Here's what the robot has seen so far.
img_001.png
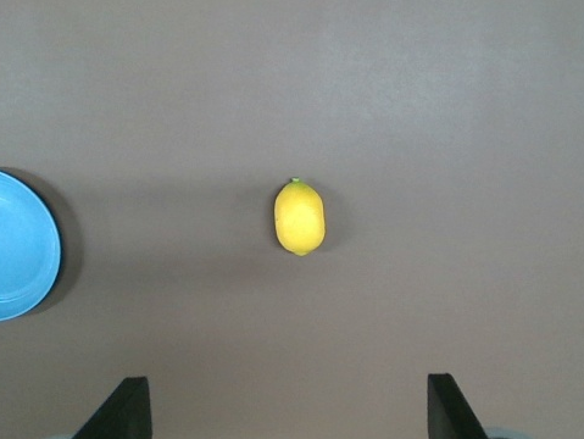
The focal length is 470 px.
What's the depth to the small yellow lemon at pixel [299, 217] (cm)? 54.9 cm
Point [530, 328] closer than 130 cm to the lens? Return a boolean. true
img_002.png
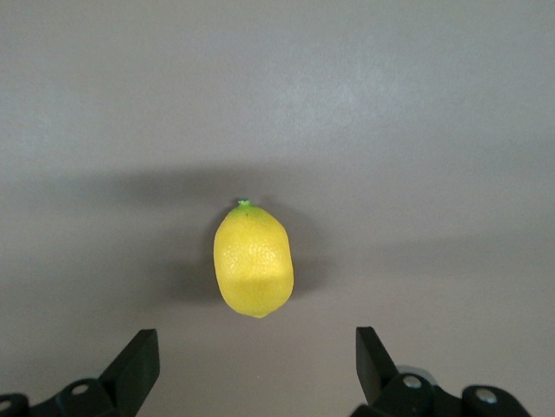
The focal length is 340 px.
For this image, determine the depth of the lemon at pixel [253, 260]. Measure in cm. 23.9 cm
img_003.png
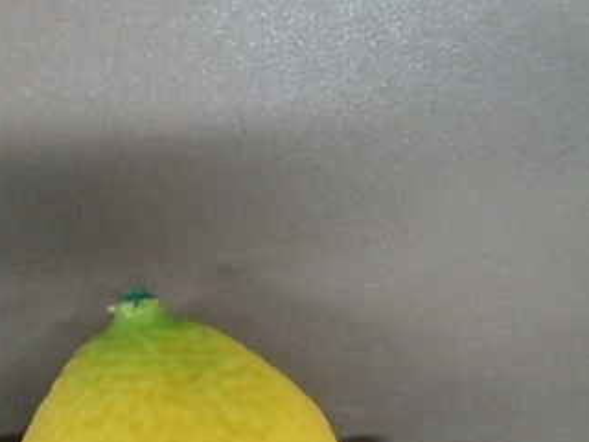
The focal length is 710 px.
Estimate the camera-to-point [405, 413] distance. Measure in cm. 15.7 cm
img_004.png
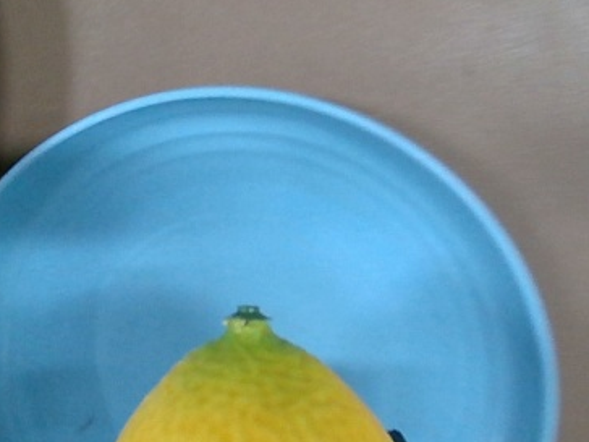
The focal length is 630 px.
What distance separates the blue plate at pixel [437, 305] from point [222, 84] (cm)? 9.9 cm
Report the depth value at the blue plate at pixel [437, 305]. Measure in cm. 19.9 cm
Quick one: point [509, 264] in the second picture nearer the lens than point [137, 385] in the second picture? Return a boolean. false
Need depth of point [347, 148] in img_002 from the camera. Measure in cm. 27.8 cm
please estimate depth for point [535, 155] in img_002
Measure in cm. 28.1 cm
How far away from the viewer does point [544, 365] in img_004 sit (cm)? 18.5 cm
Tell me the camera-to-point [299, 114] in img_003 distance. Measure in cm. 14.3 cm
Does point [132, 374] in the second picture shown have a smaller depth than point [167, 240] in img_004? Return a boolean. true
